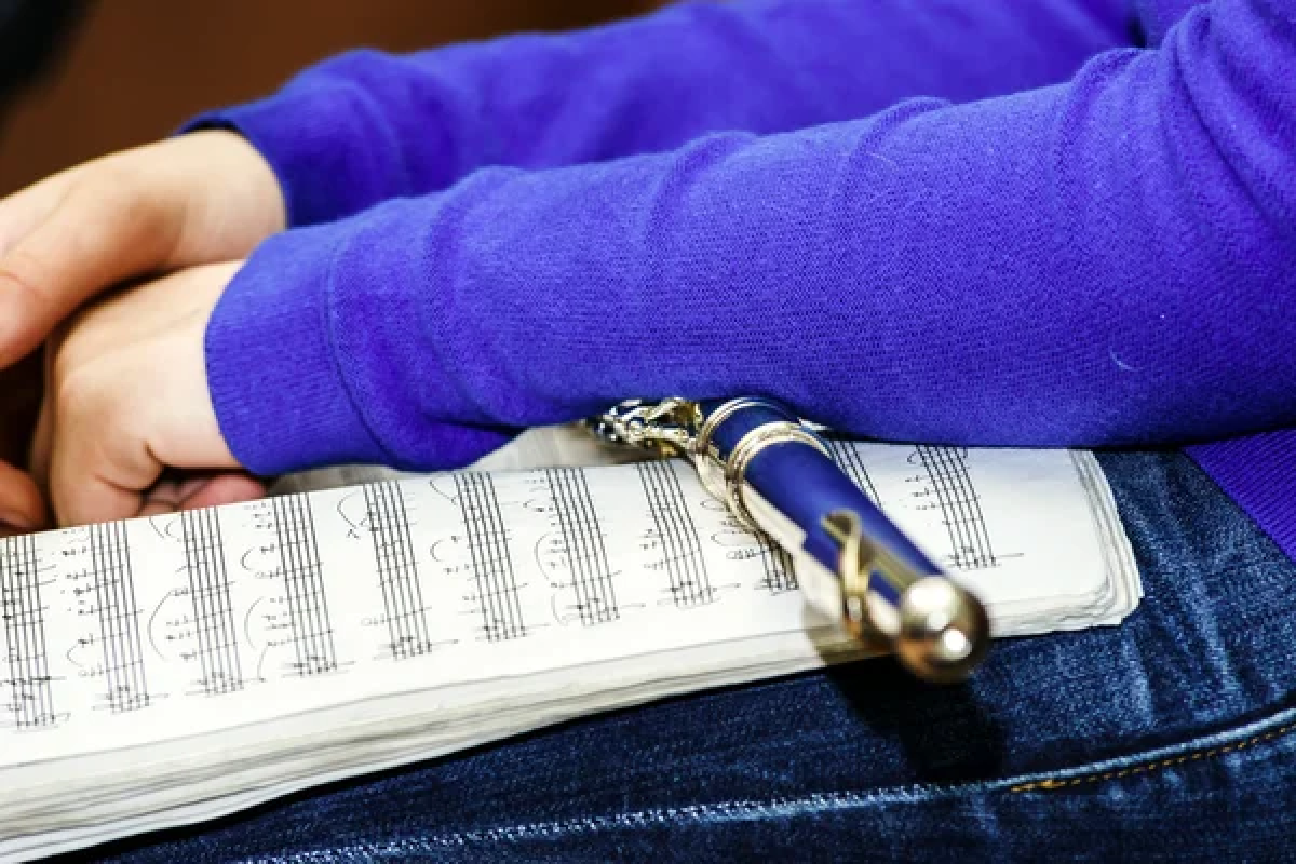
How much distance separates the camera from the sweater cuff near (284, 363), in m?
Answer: 0.768 m
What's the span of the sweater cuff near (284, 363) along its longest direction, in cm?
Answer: 7.8 cm
